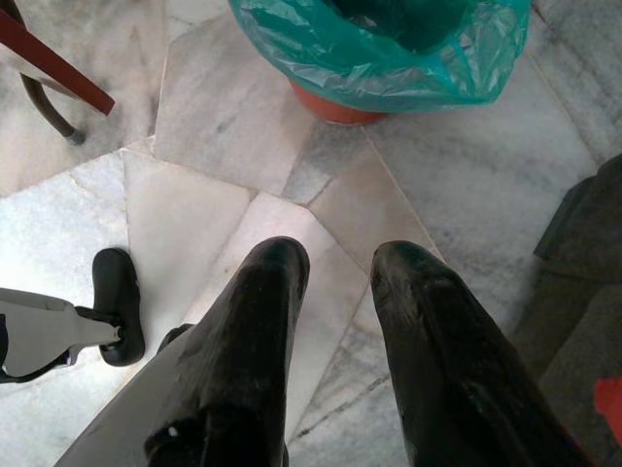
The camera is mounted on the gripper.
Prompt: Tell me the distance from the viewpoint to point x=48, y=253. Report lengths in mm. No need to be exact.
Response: 655

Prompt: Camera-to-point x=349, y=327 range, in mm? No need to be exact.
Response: 653

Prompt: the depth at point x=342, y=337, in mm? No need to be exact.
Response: 654

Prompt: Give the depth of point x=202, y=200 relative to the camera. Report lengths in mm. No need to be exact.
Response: 645

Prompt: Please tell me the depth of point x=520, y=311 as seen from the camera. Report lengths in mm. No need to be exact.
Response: 637

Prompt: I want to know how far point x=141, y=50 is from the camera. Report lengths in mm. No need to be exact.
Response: 648

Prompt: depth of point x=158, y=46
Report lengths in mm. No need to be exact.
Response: 648

